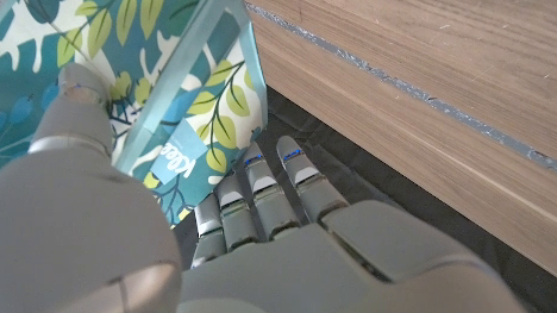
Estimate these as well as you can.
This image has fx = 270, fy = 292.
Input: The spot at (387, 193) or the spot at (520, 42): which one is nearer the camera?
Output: the spot at (520, 42)
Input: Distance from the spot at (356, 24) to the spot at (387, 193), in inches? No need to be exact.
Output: 14 inches
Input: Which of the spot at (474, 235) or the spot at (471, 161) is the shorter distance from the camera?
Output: the spot at (471, 161)
